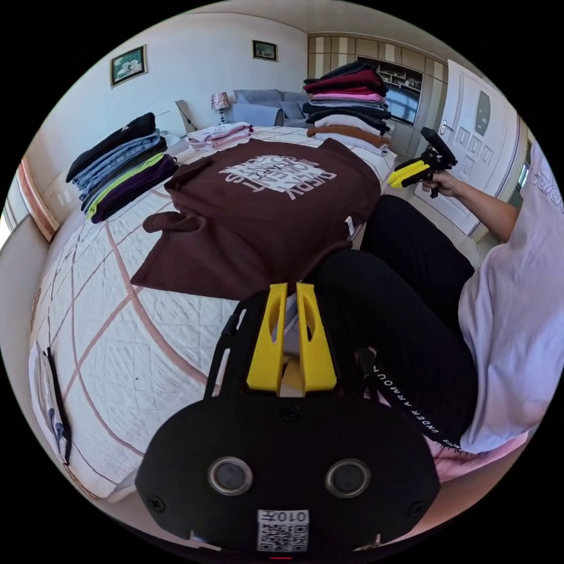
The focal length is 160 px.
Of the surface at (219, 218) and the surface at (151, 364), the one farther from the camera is the surface at (219, 218).
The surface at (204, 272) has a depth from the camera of 9.1 inches.
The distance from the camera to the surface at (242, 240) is 10.1 inches.
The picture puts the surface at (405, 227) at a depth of 15.3 inches.
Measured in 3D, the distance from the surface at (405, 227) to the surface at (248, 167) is 19.6 inches.
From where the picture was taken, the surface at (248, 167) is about 16.1 inches away.
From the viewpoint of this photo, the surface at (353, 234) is 15.9 inches away.
